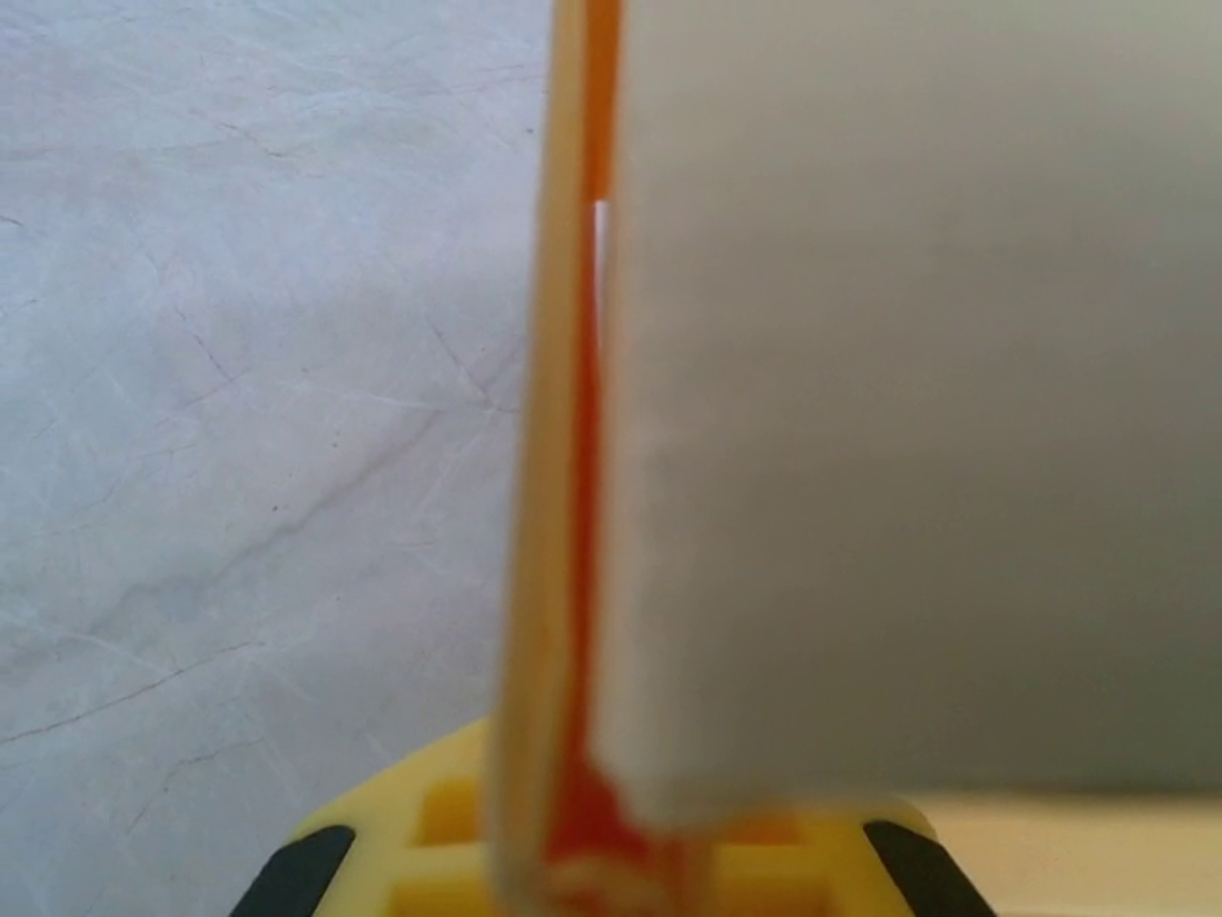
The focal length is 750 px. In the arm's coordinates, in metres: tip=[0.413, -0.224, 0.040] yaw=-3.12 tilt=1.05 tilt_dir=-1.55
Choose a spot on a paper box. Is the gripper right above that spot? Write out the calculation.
Paper box: pixel (898, 383)
Going straight down, the gripper lands at: (606, 779)
Error right in the picture ≈ 0.033 m
Error up in the picture ≈ 0.031 m
Picture right, in the arm's axes = (cos(yaw), sin(yaw)) = (cos(-3.12), sin(-3.12)) = (-1.000, -0.022)
Picture up, in the arm's axes = (-sin(yaw), cos(yaw)) = (0.022, -1.000)
Move = error right × picture right + error up × picture up = 0.033 × (-1.000, -0.022) + 0.031 × (0.022, -1.000) = (-0.032, -0.032) m
Target = tip + move = (0.413, -0.224) + (-0.032, -0.032) = (0.381, -0.256) m
Distance to move = √((-0.032)² + (-0.032)²) = 0.045 m
Lined up (within 0.02 m)? 0.045 ≥ 0.02, so no
